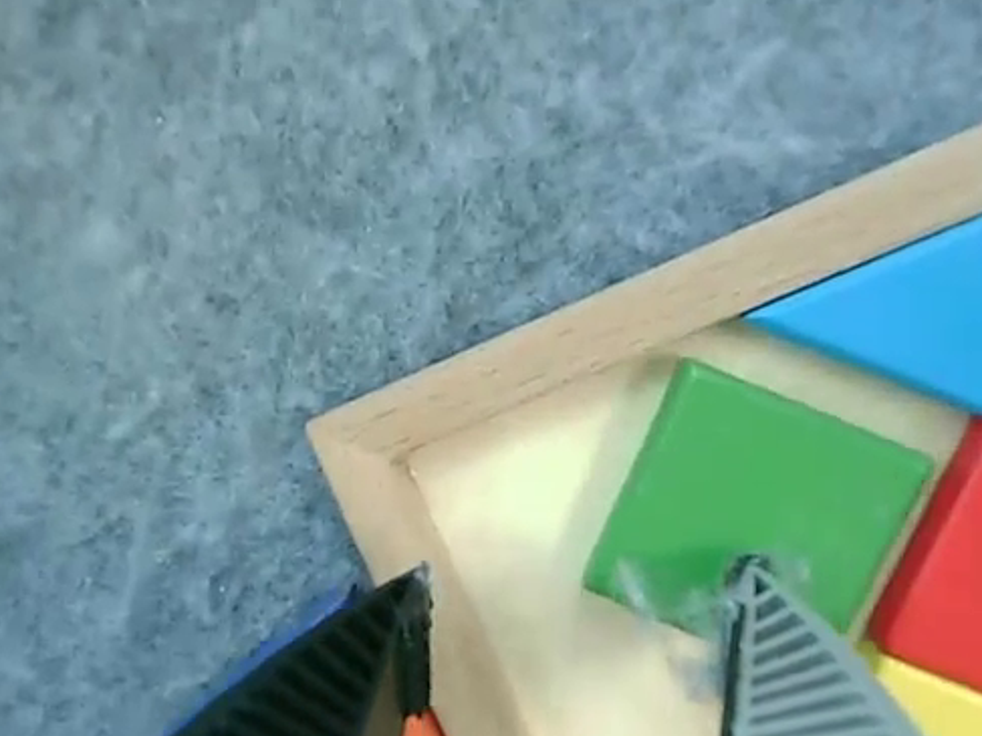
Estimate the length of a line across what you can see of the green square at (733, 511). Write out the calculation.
Physical size ≈ 3.5 cm
Opposite edges: (632, 470), (880, 572)
Size in the image = √((880 − 632)² + (572 − 470)²) = 268 px
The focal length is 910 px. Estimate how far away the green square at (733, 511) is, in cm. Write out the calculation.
Depth = focal length × physical size / size in the image = 910 × 3.5 / 268 = 11.9 cm
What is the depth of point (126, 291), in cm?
13.6
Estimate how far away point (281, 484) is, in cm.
13.9
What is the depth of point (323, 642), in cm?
10.8
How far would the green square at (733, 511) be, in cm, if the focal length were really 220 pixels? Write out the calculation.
Depth = focal length × physical size / size in the image = 220 × 3.5 / 268 = 2.9 cm
